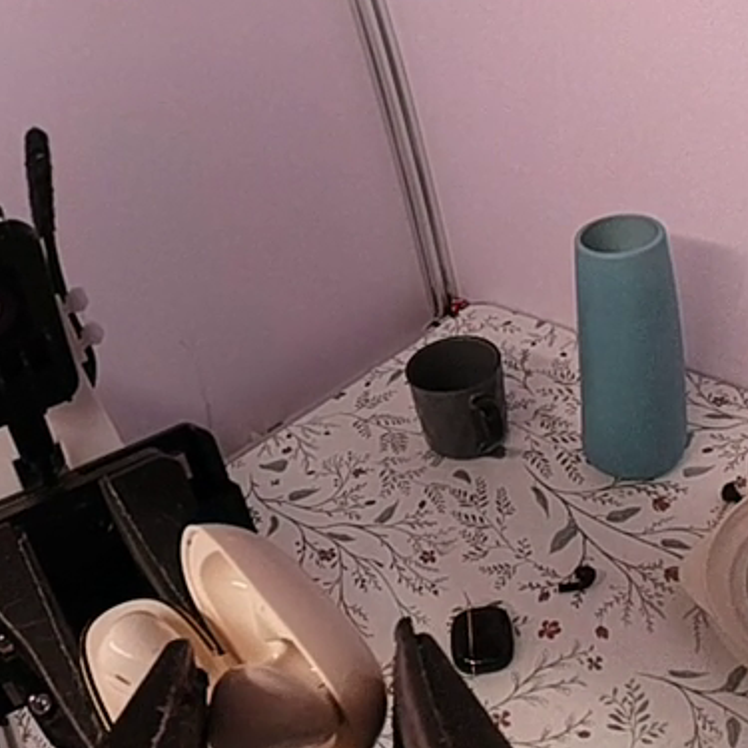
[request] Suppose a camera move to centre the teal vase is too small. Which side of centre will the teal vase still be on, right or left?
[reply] Right
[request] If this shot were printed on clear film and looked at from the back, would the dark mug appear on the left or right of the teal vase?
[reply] Right
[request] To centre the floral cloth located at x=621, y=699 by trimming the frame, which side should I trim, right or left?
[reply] Left
